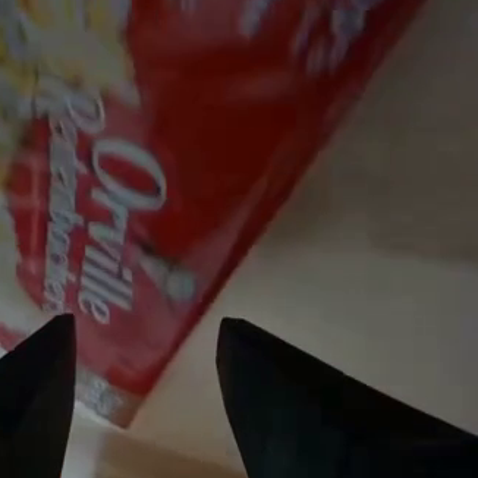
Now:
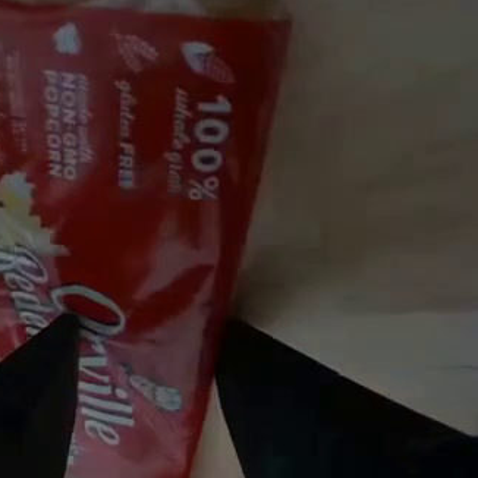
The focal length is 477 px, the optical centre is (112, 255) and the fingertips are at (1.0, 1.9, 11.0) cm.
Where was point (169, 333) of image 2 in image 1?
[211, 216]
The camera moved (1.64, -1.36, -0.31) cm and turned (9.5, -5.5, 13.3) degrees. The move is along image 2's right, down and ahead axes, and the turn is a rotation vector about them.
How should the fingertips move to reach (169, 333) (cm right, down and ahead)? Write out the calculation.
In image 1: (211, 216)
Lens distortion: small
Without the rotation = (211, 216) rotated by (-9.5, 5.5, -13.3) degrees = (256, 267)
Shift in x = 256 − 169 = 87 px
Pixels from centre = 256 − 112 = 144 px
Depth = (focal length × move right − pixels from centre × move ahead) / shift = (477 × 1.64 − 144 × (-0.31)) / 87 = (782.28 − (-44.64)) / 87 = 826.92 / 87 = 9.5 cm
Right of the camera = (x − centre x) × depth / focal length = (169 − 112) × 9.5 / 477 = 1.1 cm
Down from the camera = (y − centre y) × depth / focal length = (333 − 255) × 9.5 / 477 = 1.6 cm
From the fingertips = (right, down, depth) − fingertips = (1.1, 1.6, 9.5) − (1.0, 1.9, 11.0) = (0.1, -0.3, -1.5) cm
Would the fingertips close on that exact spot? yes
